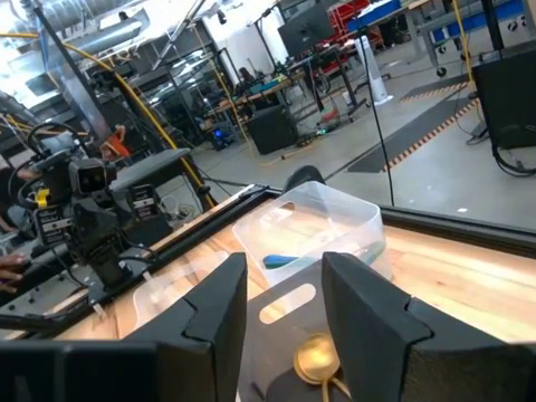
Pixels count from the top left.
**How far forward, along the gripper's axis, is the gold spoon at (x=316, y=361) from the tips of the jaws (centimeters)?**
15.6cm

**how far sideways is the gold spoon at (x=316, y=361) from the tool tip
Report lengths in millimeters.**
Right: 44mm

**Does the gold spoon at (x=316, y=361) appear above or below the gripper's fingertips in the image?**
Below

